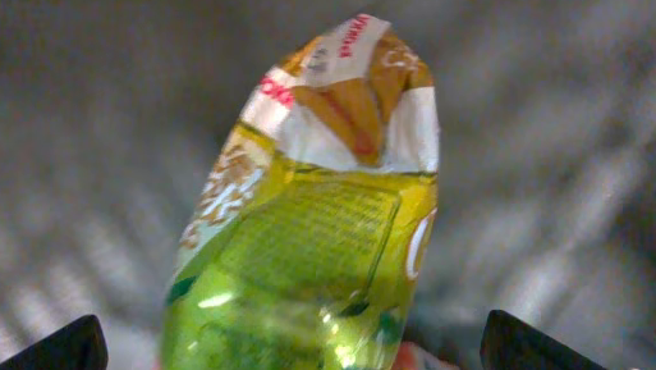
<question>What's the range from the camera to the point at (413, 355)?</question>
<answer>About 127mm.</answer>
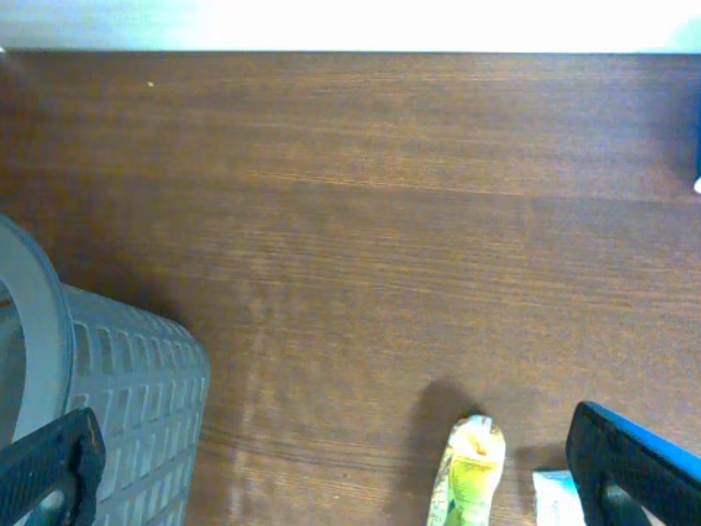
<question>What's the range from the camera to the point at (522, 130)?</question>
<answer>About 473mm.</answer>
